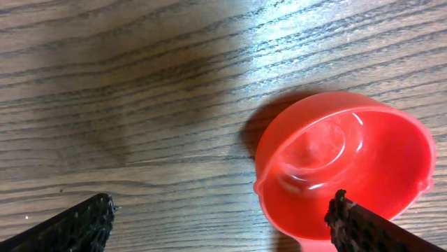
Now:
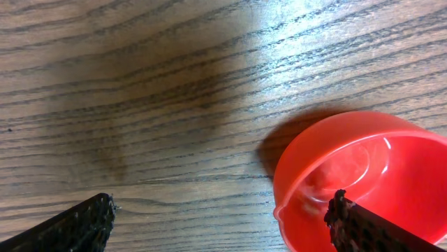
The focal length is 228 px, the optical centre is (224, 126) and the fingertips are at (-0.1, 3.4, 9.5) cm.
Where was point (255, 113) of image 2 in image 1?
[238, 96]
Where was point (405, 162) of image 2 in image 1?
[376, 140]
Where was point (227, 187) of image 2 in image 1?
[212, 168]
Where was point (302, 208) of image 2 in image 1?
[281, 185]
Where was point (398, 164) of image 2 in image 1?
[370, 142]
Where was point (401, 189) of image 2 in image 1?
[373, 166]
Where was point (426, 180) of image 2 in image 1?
[394, 157]
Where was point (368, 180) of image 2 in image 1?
[344, 159]
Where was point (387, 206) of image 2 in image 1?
[361, 184]
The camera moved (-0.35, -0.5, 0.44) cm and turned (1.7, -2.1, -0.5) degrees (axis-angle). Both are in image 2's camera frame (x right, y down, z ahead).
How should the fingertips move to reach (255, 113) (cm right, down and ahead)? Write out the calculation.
Same point in image 1: (238, 96)
Lens distortion: small
Corrected for the turn = (238, 96) rotated by (-1.7, 2.1, 0.5) degrees = (247, 103)
Shift in y = 103 − 113 = -10 px
Pixels from centre = 103 − 126 = -23 px
Depth = (focal length × move down − pixels from centre × move ahead) / shift = (228 × (-0.5) − (-23) × 0.44) / (-10) = (-114 − (-10.12)) / (-10) = -103.88 / (-10) = 10.4 cm
Right of the camera = (x − centre x) × depth / focal length = (255 − 224) × 10.4 / 228 = 1.4 cm
Down from the camera = (y − centre y) × depth / focal length = (113 − 126) × 10.4 / 228 = -0.6 cm
From the fingertips = (right, down, depth) − fingertips = (1.4, -0.6, 10.4) − (-0.1, 3.4, 9.5) = (1.5, -4.0, 0.9) cm
Between the fingers? no
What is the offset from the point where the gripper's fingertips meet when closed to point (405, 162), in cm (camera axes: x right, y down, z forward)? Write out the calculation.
Same point in image 1: (376, 140)
Lens distortion: small
Corrected for the turn = (376, 140) rotated by (-1.7, 2.1, 0.5) degrees = (389, 149)
Shift in x = 389 − 405 = -16 px
Pixels from centre = 389 − 224 = 165 px
Depth = (focal length × move right − pixels from centre × move ahead) / shift = (228 × (-0.35) − 165 × 0.44) / (-16) = (-79.8 − 72.6) / (-16) = -152.4 / (-16) = 9.5 cm
Right of the camera ≈ 7.7 cm
Down from the camera ≈ 1.5 cm
From the fingertips = (right, down, depth) − fingertips = (7.7, 1.5, 9.5) − (-0.1, 3.4, 9.5) = (7.8, -1.9, 0.0) cm
Between the fingers? no
